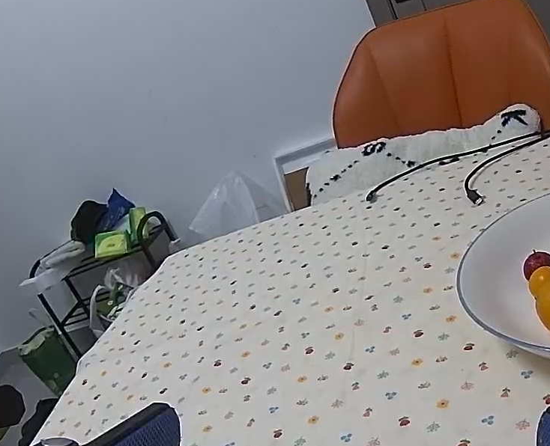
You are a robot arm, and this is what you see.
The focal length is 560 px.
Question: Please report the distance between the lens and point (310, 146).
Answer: I'd estimate 1.949 meters.

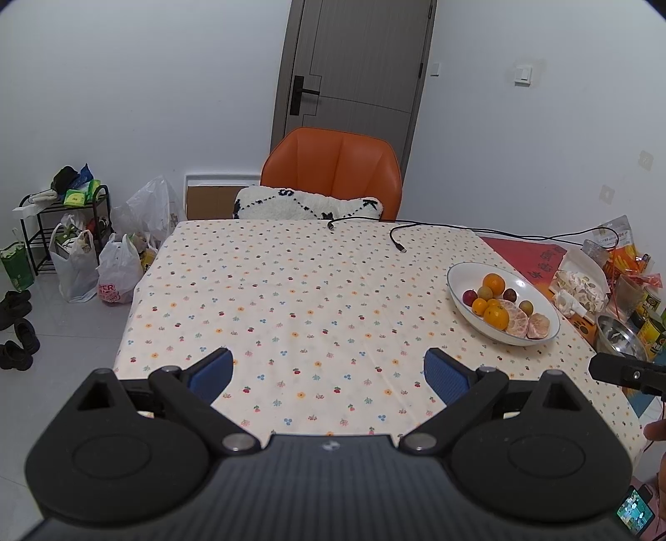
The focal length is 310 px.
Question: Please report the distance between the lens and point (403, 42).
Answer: I'd estimate 1.450 meters.

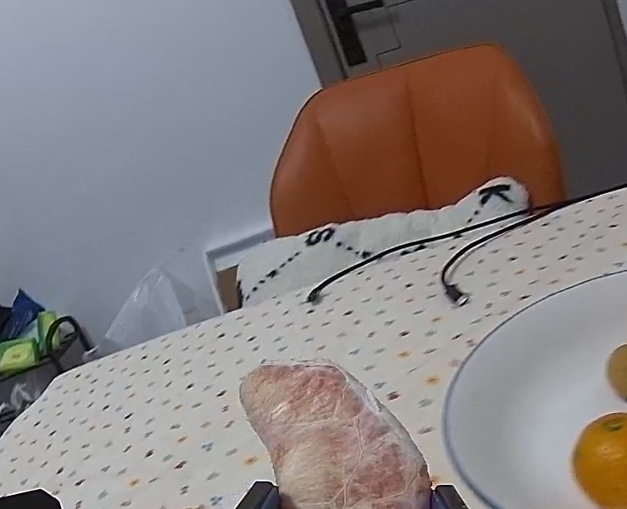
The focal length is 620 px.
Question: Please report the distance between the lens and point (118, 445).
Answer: I'd estimate 0.435 meters.

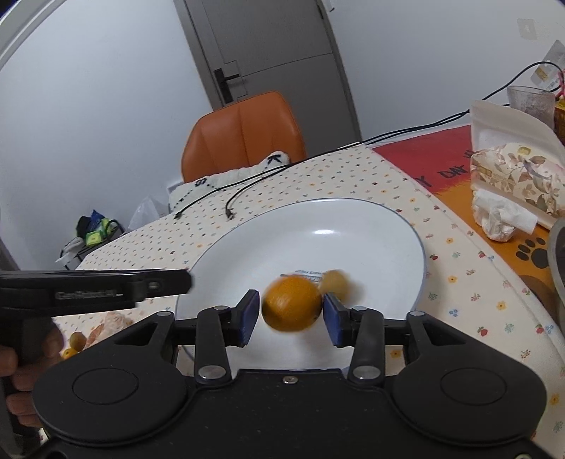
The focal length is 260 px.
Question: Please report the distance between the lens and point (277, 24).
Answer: I'd estimate 1.264 meters.

